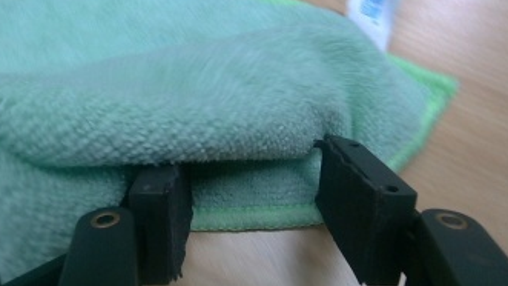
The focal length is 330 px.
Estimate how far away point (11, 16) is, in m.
0.141
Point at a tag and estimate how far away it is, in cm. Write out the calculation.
Location: (372, 3)
Opposite edges: (347, 0), (395, 14)
Size in pixels = √((395 - 347)² + (14 - 0)²) = 50 px
Physical size ≈ 2.4 cm
Distance from the camera = focal length × physical size / size in pixels = 330 × 2.4 / 50 = 15.8 cm
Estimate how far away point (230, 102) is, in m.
0.091
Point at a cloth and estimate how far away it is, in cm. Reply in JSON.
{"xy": [157, 105], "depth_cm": 8.7}
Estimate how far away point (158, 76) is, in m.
0.106
